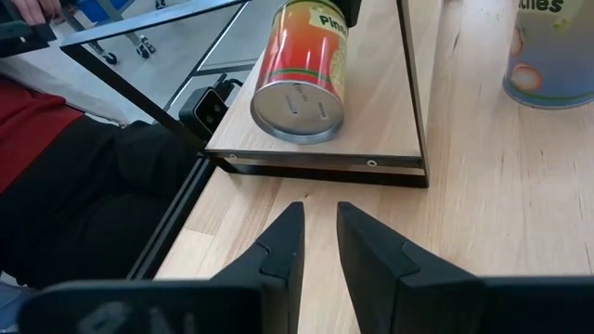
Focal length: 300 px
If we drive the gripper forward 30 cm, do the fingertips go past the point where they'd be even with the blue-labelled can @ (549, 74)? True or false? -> True
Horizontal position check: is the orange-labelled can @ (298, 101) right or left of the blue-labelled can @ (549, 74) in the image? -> Left
